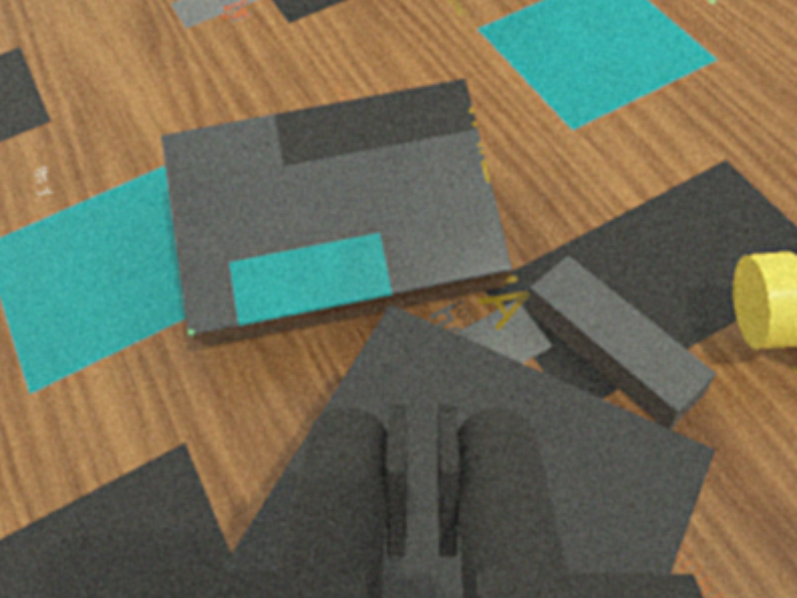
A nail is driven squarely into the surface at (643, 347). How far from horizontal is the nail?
~90 deg.

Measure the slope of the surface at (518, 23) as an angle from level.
~0 deg.

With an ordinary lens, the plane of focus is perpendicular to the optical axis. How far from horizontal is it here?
~31 deg.

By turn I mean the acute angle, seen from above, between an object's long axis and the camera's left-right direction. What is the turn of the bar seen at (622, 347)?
~49 deg.

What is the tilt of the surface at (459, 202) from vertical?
~70 deg.

